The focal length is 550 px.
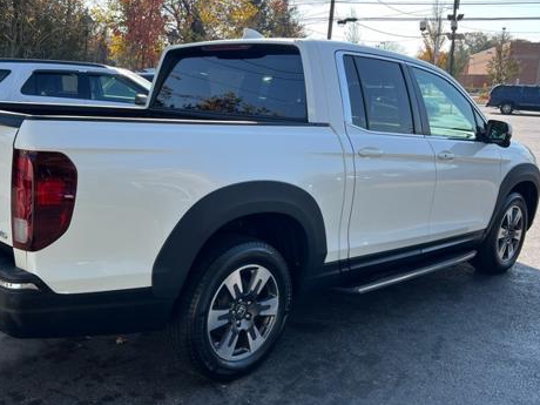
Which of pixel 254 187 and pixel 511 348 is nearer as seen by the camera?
pixel 254 187

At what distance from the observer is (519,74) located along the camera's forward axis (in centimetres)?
6705

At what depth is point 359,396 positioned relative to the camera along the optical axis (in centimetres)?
316

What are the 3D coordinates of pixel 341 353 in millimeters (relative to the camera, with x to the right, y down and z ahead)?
(463, 995, 3672)

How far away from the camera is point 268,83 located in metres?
3.71

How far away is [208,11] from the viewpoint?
92.7 ft

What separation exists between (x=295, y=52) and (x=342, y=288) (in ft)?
5.13

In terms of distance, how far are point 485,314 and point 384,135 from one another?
1.80m

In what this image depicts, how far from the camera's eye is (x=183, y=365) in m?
3.32

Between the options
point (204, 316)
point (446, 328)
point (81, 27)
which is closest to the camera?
point (204, 316)

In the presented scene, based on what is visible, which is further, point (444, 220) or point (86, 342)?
point (444, 220)

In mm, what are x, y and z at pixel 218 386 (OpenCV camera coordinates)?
(-293, 1055, 3145)

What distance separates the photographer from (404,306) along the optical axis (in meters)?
4.59

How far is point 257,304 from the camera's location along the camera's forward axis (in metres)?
3.23

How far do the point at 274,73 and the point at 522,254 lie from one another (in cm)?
416

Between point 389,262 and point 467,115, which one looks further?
point 467,115

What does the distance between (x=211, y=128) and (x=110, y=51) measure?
27.9 metres

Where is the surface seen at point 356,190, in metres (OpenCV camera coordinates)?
(0.54, -0.07, 3.56)

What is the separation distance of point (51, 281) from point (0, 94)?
708cm

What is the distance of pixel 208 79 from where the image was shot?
404 cm

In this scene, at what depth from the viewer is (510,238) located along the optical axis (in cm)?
559

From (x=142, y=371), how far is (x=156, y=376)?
10cm

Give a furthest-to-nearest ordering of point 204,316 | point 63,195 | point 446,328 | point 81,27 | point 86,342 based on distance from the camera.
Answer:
point 81,27, point 446,328, point 86,342, point 204,316, point 63,195
